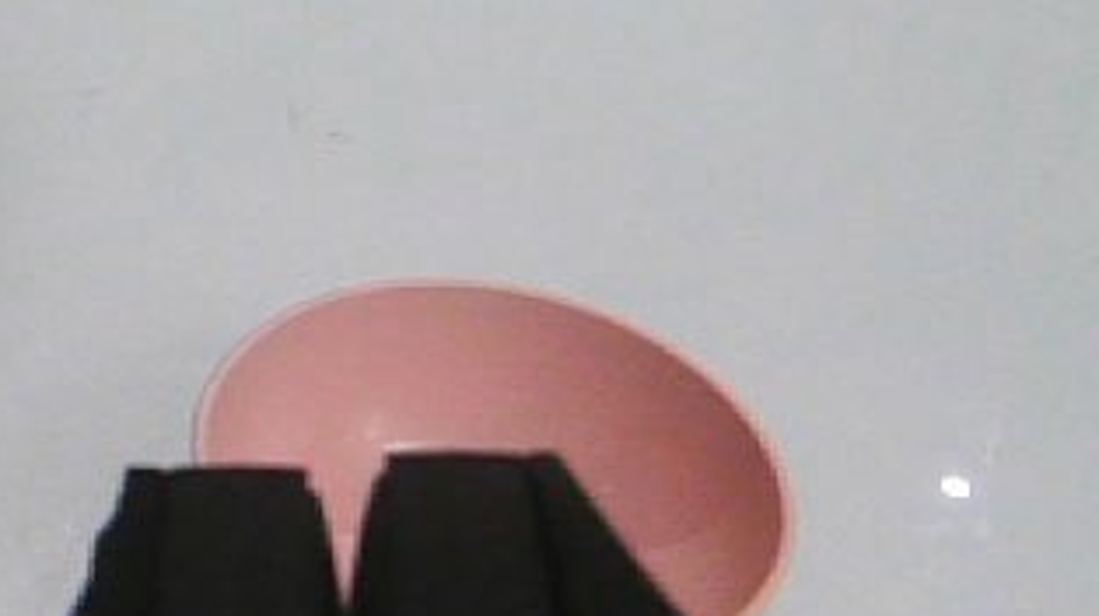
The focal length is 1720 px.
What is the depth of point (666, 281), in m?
0.565
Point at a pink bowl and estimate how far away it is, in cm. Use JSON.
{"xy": [365, 372], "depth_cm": 44.1}
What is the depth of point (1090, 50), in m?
0.757
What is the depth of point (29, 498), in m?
0.446
